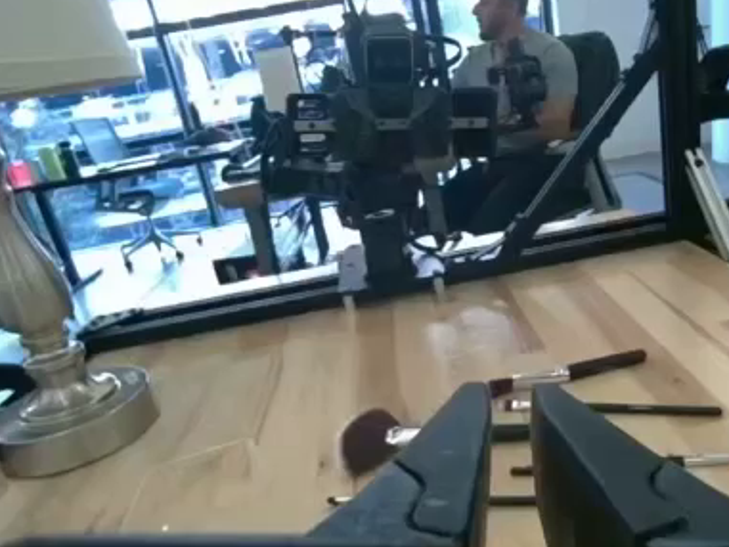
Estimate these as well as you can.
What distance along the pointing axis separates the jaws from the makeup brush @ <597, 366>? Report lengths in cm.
34.7 cm
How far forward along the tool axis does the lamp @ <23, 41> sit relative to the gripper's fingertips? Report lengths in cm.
30.8 cm
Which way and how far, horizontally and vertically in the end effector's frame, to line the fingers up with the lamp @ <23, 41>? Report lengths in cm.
27.4 cm to the left / 8.0 cm up
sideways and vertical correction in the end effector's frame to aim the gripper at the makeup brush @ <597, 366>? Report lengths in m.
0.101 m to the right / 0.156 m down
